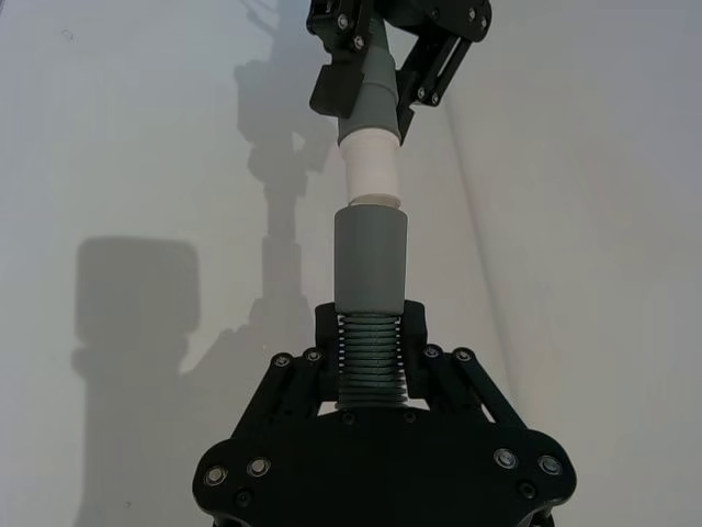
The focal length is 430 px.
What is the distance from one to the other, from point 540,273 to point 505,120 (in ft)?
0.701

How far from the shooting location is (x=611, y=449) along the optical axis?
1.308 feet

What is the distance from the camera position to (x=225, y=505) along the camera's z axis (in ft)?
0.307

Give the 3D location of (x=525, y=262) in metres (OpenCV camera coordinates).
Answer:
(0.201, 0.000, 0.502)

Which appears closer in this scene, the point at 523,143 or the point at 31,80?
the point at 31,80

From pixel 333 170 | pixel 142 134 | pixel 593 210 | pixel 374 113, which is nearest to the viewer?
pixel 374 113

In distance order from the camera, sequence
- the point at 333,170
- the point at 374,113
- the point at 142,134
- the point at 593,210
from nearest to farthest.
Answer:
1. the point at 374,113
2. the point at 142,134
3. the point at 333,170
4. the point at 593,210

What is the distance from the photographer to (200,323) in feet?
0.767

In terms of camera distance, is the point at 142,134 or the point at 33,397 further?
the point at 142,134

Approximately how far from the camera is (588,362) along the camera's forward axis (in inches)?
16.89

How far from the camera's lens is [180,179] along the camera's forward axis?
0.259 metres

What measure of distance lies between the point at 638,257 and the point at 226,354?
0.393 meters

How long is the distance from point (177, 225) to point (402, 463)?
0.195 m

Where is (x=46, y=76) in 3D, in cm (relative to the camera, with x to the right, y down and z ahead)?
(-16.7, -10.2, 23.2)

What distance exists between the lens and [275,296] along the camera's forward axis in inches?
10.60

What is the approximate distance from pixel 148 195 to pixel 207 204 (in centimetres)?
3.4

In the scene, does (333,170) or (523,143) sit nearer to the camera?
(333,170)

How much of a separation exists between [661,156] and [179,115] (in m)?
0.437

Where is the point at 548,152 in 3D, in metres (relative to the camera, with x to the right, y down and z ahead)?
(0.233, -0.132, 0.509)

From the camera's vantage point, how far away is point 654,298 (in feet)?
1.301

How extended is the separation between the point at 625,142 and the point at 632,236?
0.103 metres

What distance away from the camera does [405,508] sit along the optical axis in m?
0.092

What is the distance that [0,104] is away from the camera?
0.701ft
